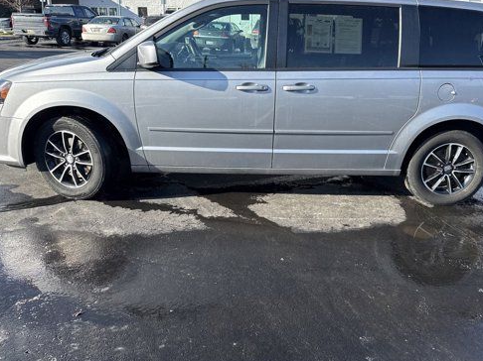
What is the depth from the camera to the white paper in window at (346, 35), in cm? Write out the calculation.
Edge pixels: (348, 15), (348, 54)
Real span across the view ≈ 36.3 cm
Apparent span = 54 - 15 = 39 px
Focal length ≈ 440 px
Distance from the camera = focal length · real span / apparent span = 440 · 36.3 / 39 = 409.5 cm
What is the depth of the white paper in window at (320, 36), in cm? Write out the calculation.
Edge pixels: (318, 14), (318, 53)
Real span across the view ≈ 36.7 cm
Apparent span = 53 - 14 = 39 px
Distance from the camera = focal length · real span / apparent span = 440 · 36.7 / 39 = 414.1 cm
